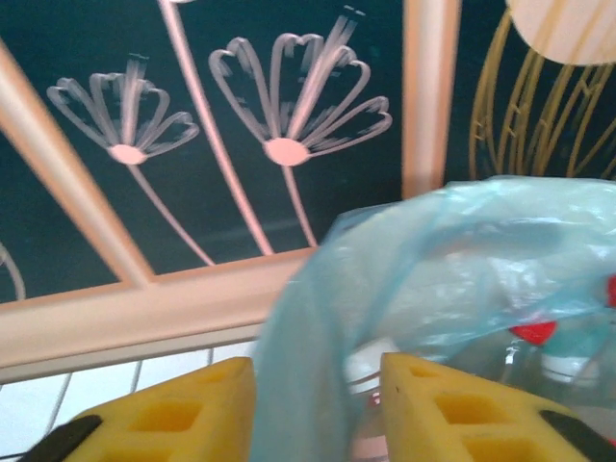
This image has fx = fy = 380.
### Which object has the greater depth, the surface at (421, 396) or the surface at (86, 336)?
The surface at (86, 336).

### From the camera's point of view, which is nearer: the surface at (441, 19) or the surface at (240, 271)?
It's the surface at (441, 19).

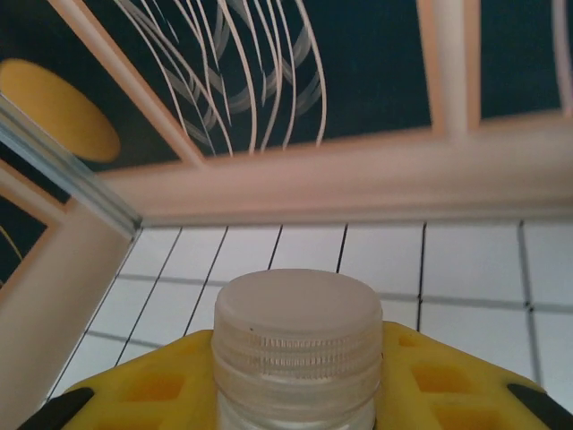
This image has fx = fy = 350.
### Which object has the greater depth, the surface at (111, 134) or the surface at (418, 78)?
The surface at (111, 134).

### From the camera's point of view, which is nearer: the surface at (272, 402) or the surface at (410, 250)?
It's the surface at (272, 402).

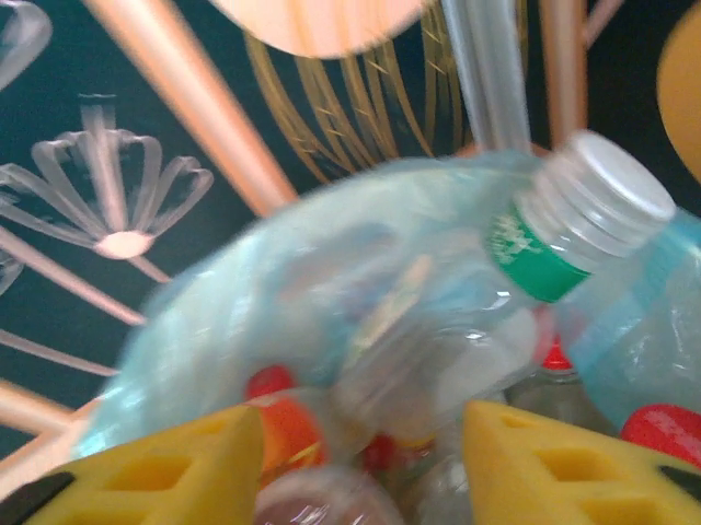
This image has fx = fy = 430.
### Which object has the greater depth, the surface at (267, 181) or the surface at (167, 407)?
The surface at (267, 181).

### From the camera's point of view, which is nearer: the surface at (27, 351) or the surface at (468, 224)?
It's the surface at (468, 224).

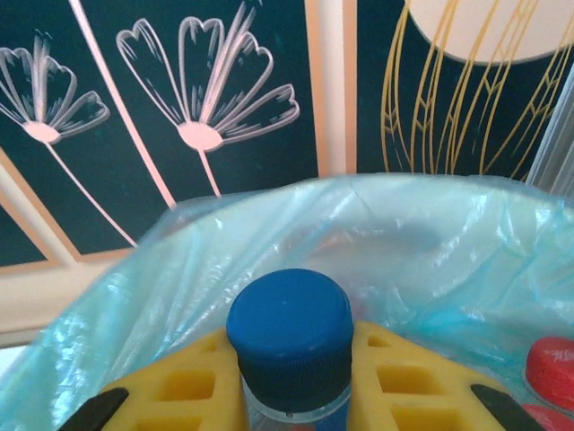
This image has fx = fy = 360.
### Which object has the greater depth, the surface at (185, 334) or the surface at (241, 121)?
The surface at (241, 121).

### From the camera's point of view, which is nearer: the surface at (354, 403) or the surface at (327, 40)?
It's the surface at (354, 403).

